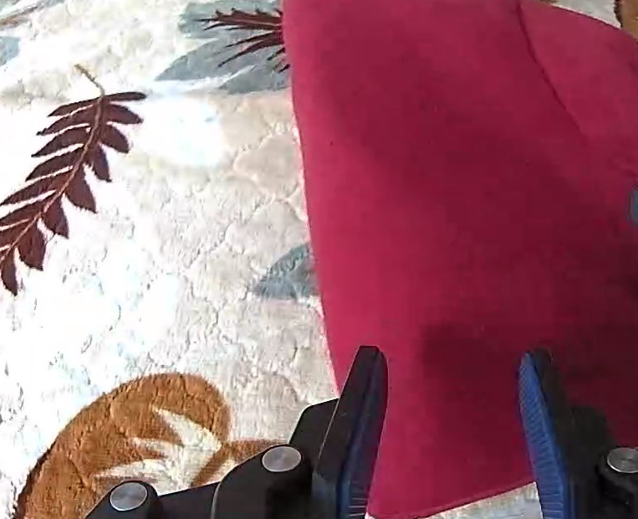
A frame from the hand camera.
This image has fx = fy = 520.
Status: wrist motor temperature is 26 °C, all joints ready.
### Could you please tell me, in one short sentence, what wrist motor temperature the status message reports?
The reported wrist motor temperature is 26 °C.

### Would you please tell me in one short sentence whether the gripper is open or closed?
The gripper is open.

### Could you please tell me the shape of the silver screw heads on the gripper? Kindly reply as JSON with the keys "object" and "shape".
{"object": "silver screw heads", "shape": "round"}

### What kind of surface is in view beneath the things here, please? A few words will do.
A quilted fabric with printed leaves

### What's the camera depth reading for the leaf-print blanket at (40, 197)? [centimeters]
It's roughly 24.1 cm from the lens.

